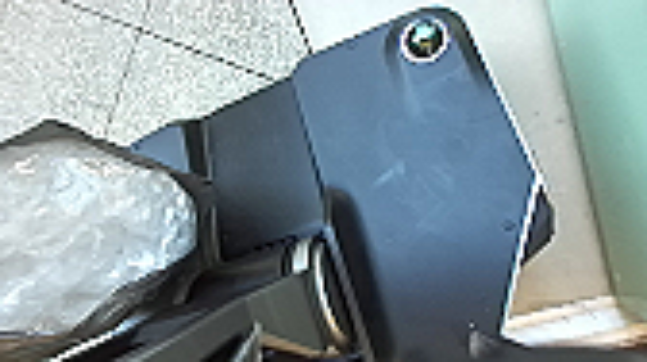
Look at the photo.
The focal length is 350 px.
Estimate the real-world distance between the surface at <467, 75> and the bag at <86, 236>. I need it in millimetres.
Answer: 427
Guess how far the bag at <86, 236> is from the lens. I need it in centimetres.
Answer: 30.9
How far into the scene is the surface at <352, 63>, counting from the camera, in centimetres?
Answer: 45.5
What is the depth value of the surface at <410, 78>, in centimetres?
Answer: 42.6
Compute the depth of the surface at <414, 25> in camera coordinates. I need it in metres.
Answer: 0.422
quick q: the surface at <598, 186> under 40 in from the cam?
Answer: Yes.
